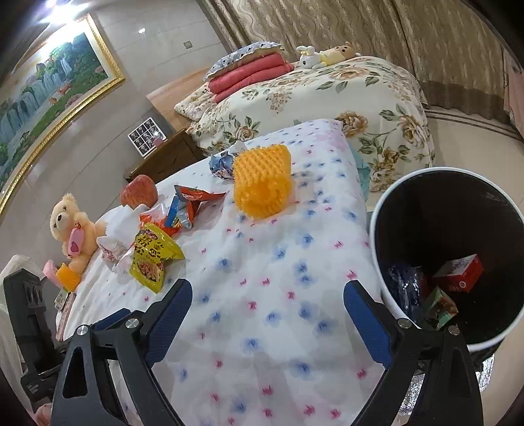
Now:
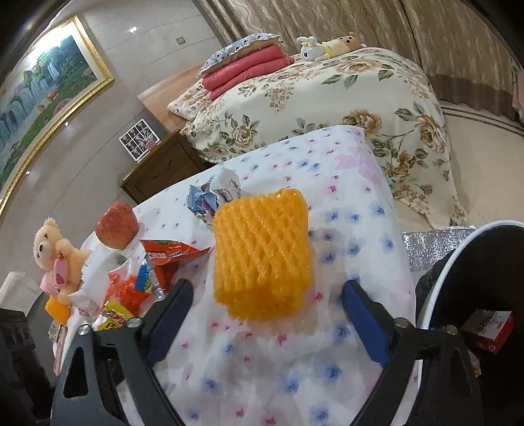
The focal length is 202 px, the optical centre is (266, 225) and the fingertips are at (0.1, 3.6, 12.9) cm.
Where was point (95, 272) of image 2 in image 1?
[123, 220]
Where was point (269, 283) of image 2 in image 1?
[267, 179]
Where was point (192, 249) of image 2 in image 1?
[212, 195]
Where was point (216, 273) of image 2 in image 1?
[235, 184]
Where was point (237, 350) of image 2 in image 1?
[244, 235]
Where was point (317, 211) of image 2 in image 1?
[298, 164]
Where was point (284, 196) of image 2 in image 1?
[276, 147]
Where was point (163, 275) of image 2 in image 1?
[192, 209]
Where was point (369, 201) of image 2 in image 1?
[332, 156]
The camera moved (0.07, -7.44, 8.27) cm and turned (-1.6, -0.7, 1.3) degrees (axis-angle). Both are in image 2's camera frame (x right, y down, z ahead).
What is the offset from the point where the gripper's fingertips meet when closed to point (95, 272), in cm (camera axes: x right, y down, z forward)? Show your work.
Match in image 1: (123, 220)
Lens distortion: too large to triangulate
Estimated depth ≈ 18.5 cm
Right of the camera ≈ -21.9 cm
Down from the camera ≈ 6.1 cm
Offset = (right, down, depth) - fingertips = (-21.9, 6.1, 18.5) - (0.1, 3.6, 12.9) = (-22.0, 2.5, 5.6) cm
If I closed now, would that point be between the fingertips? no
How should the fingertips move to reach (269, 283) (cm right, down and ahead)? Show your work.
Match in image 1: (267, 179)
Lens distortion: small
With the camera's turn undone = (267, 179) rotated by (1.6, 0.7, -1.3) degrees = (268, 173)
Parallax in y = 173 - 283 = -110 px
Pixels from centre = 173 - 225 = -52 px
Depth = (focal length * move down - pixels from centre * move ahead) / parallax = (202 * (-7.44) - (-52) * 8.27) / (-110) = (-1502.88 - (-430.04)) / (-110) = -1072.84 / (-110) = 9.8 cm
Right of the camera = (x - centre x) * depth / focal length = (269 - 266) * 9.8 / 202 = 0.1 cm
Down from the camera = (y - centre y) * depth / focal length = (283 - 225) * 9.8 / 202 = 2.8 cm
Offset = (right, down, depth) - fingertips = (0.1, 2.8, 9.8) - (0.1, 3.6, 12.9) = (0.0, -0.8, -3.1) cm
If I closed now, would that point be between the fingertips? maybe
